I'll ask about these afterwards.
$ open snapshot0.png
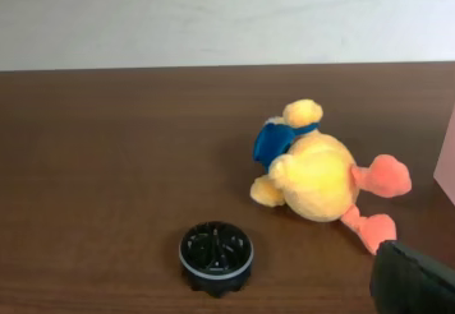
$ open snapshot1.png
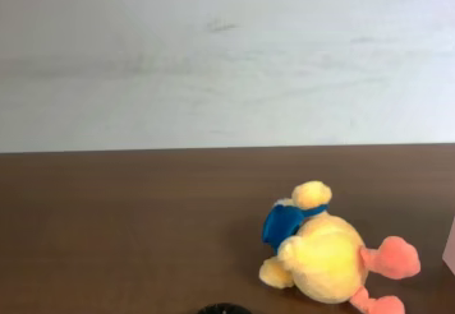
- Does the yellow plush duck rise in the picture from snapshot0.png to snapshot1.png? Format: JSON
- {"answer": "no"}
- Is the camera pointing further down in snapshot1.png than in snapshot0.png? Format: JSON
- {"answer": "no"}
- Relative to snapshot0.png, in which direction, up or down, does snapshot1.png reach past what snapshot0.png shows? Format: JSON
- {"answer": "up"}
